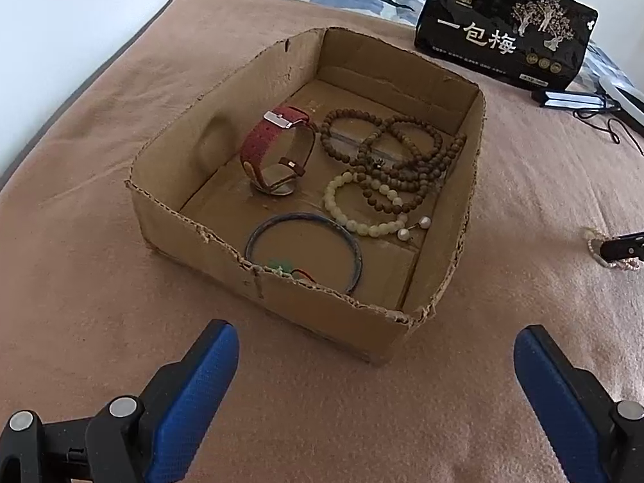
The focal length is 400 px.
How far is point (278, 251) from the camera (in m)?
0.239
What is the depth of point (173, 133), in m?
0.209
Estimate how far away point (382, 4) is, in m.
0.633
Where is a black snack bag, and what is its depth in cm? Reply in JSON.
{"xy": [490, 20], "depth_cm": 46.2}
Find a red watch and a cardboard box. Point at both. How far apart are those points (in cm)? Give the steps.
Red watch: pixel (276, 182), depth ≈ 25.9 cm
Cardboard box: pixel (194, 199), depth ≈ 24.5 cm
Difference across the image ≈ 5.5 cm
Depth difference = 25.9 - 24.5 = 1.4 cm
Straight-line distance = sqrt(difference across the image^2 + depth difference^2) = sqrt(5.5^2 + 1.4^2) = 5.7 cm
